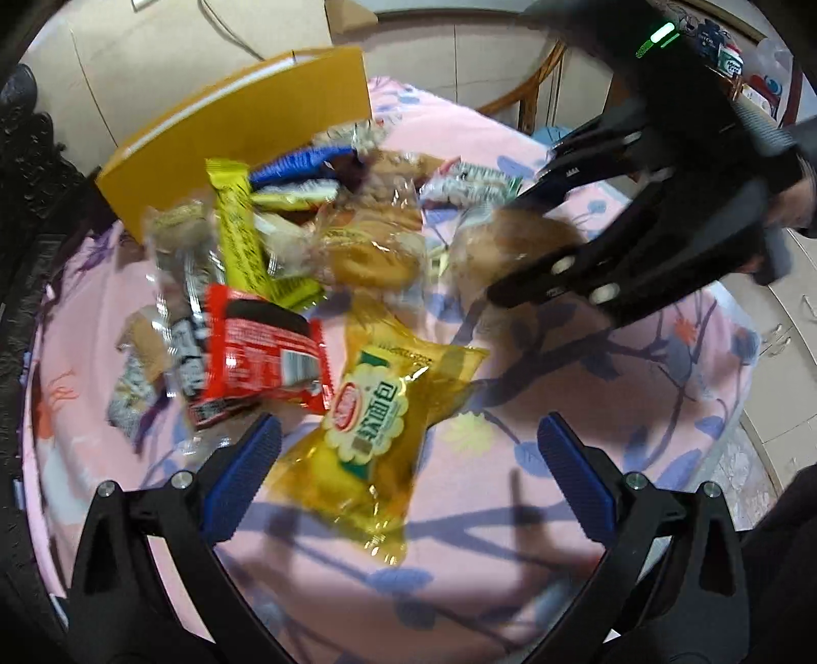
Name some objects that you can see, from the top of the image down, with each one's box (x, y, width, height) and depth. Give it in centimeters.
wooden chair: [476, 41, 91, 94]; 64.9 cm
yellow cardboard box: [97, 46, 274, 195]; 24.9 cm
blue snack packet: [249, 146, 107, 43]; 21.5 cm
yellow snack bar: [206, 159, 65, 141]; 17.1 cm
yellow snack bar: [251, 180, 88, 31]; 19.7 cm
yellow packaged bread: [322, 210, 103, 82]; 16.9 cm
yellow snack bar: [271, 276, 54, 36]; 20.1 cm
red snack packet: [205, 284, 128, 131]; 13.4 cm
yellow snack bar: [265, 296, 223, 269]; 11.5 cm

